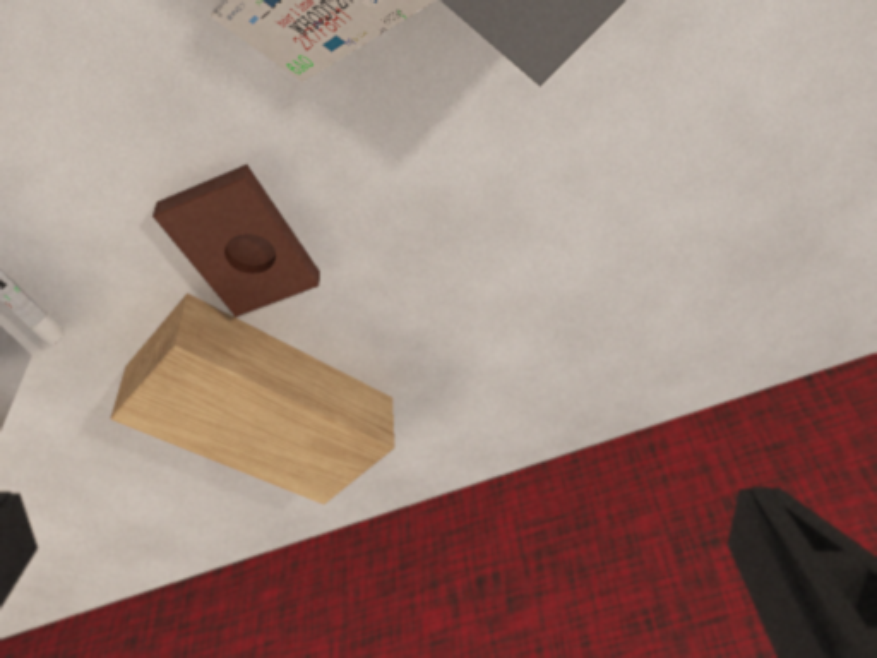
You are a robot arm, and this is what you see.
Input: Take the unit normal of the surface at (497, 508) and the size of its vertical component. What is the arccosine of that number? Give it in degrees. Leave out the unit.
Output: 90
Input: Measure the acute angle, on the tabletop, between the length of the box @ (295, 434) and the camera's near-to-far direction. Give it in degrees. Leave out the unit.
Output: 44
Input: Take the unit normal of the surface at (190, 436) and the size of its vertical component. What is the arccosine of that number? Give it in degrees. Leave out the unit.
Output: 0
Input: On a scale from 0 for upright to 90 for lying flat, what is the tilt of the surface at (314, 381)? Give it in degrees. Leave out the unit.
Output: 0
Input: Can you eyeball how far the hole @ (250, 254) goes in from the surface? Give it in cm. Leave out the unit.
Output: 0.6
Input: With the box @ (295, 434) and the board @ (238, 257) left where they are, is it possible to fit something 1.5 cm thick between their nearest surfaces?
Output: No
